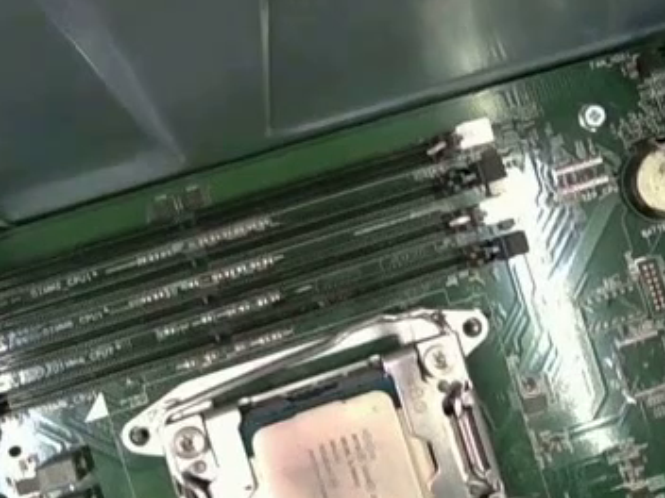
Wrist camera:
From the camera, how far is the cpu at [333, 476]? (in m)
Roughly 0.196m.

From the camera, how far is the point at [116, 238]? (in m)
Roughly 0.201m.

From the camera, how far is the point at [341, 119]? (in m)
Roughly 0.202m.

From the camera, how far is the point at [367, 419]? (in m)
Roughly 0.198m.

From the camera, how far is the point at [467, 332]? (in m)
Roughly 0.209m.

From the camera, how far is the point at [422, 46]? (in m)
Roughly 0.157m.

